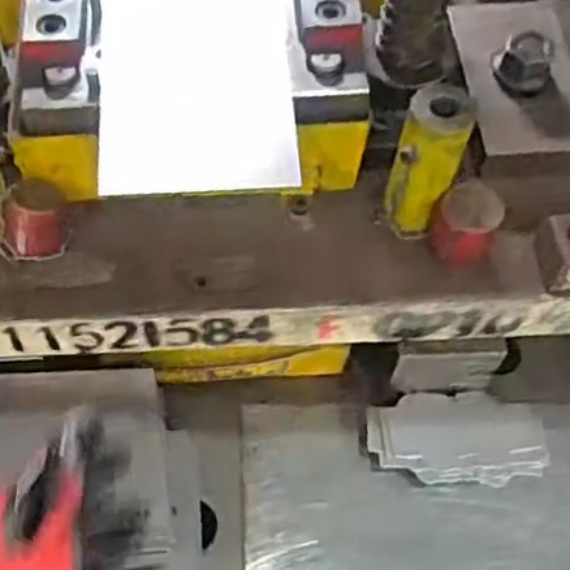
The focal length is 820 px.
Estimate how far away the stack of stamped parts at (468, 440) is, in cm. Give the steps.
Edge pixels: (364, 440), (545, 440)
Real size ~ 13.6 cm
Apparent size = 545 - 364 = 181 px
Depth = focal length * real size / apparent size = 820 * 13.6 / 181 = 61.6 cm
